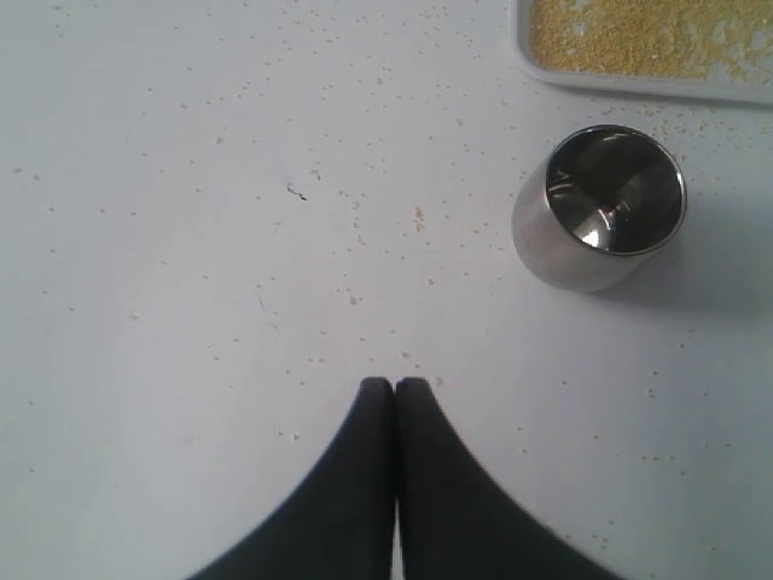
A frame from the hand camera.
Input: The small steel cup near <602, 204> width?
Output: It's about 8.6 centimeters across.
